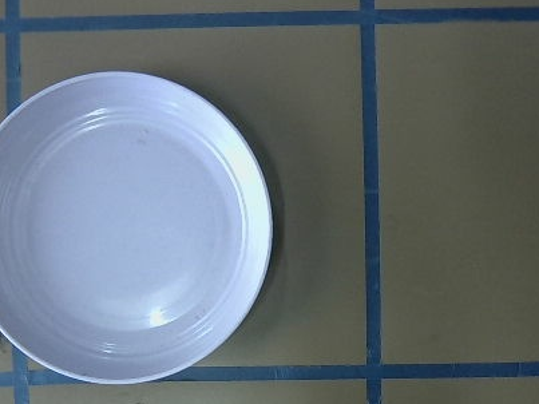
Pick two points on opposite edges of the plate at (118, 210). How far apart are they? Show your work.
True span ≈ 19.6 cm
Opposite edges: (116, 72), (116, 381)
Span in the image = 381 - 72 = 309 px
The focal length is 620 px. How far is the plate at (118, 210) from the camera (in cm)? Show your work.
Distance = focal length · true span / span in the image = 620 · 19.6 / 309 = 39.3 cm
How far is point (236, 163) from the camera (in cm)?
40.3
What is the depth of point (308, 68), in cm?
41.5
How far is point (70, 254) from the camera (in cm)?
41.4
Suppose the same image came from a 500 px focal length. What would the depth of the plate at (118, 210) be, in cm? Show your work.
Distance = focal length · true span / span in the image = 500 · 19.6 / 309 = 31.7 cm
